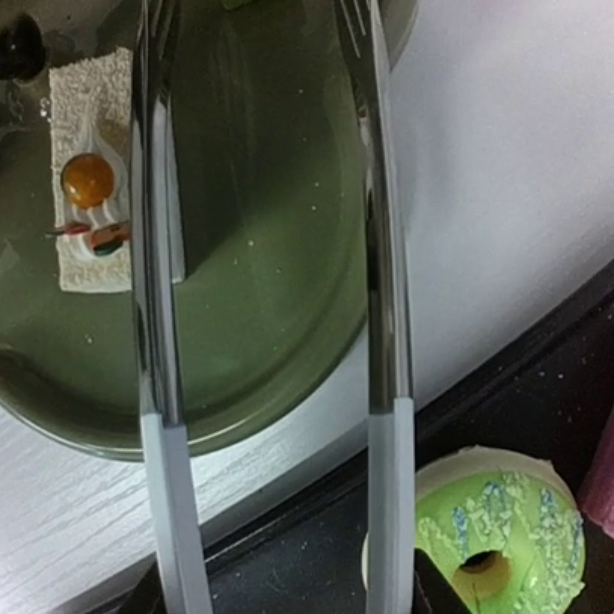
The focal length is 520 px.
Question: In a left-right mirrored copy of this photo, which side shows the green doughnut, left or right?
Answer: left

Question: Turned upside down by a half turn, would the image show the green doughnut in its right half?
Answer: no

